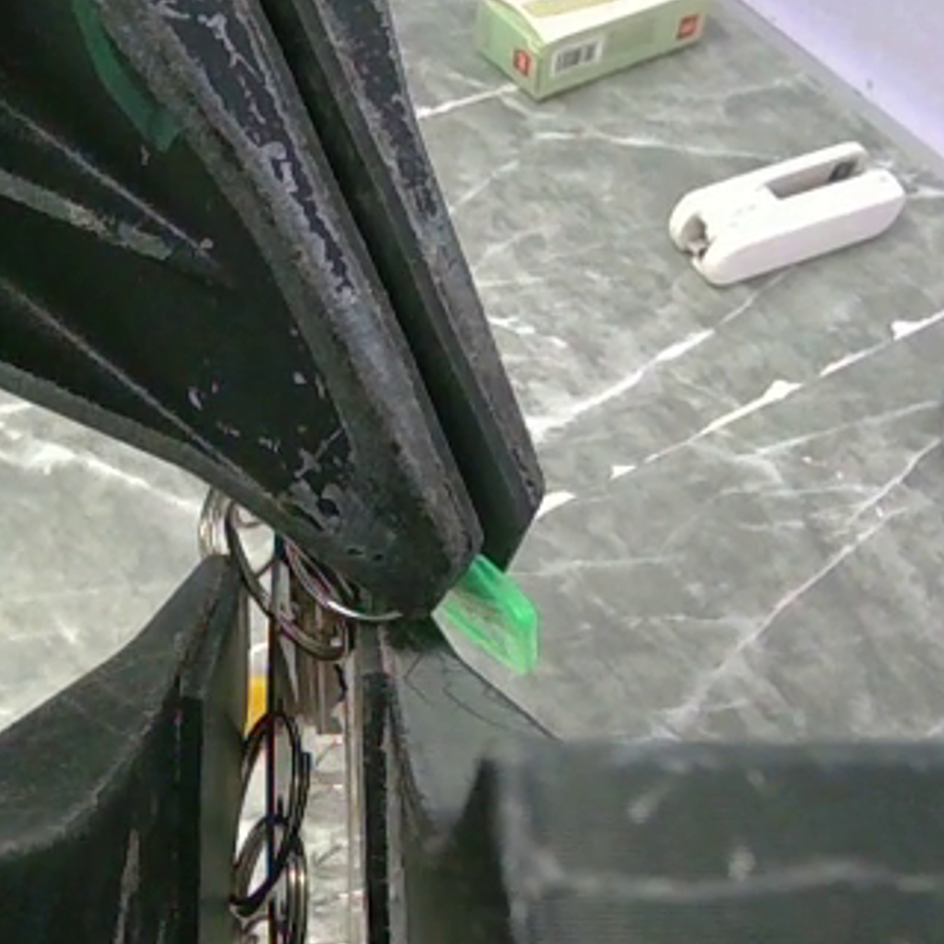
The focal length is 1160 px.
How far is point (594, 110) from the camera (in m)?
0.588
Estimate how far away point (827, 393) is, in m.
0.480
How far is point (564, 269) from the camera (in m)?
0.519
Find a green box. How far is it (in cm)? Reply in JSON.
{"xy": [561, 25], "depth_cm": 57.1}
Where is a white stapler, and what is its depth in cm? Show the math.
Pixel: (786, 213)
Endpoints: (681, 247), (891, 177)
Size in the image = sqrt((891 - 681)^2 + (247 - 177)^2) = 221 px
Actual size ≈ 10.1 cm
Distance = focal length * actual size / size in the image = 1160 * 10.1 / 221 = 53.0 cm
